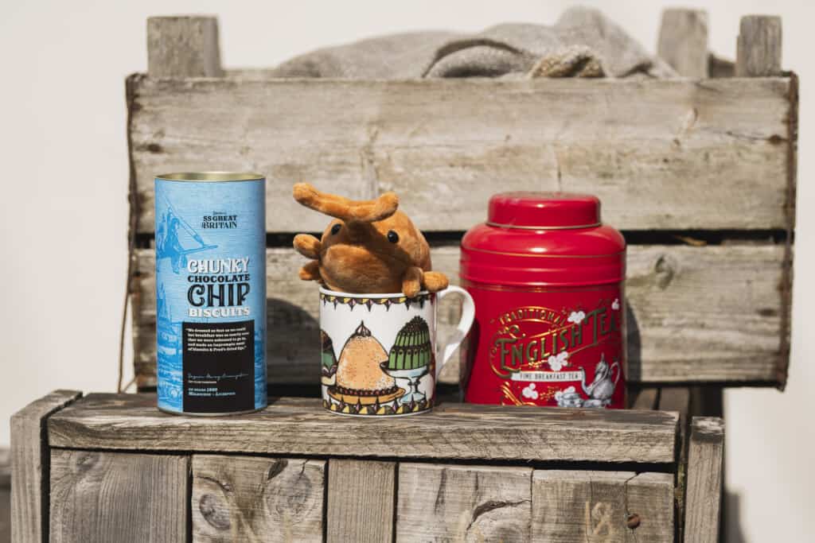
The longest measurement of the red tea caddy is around 160 millimetres.
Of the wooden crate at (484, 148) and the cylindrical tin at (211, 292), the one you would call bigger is the wooden crate.
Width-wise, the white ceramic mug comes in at 122 millimetres.
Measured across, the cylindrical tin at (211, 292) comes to 79 millimetres.
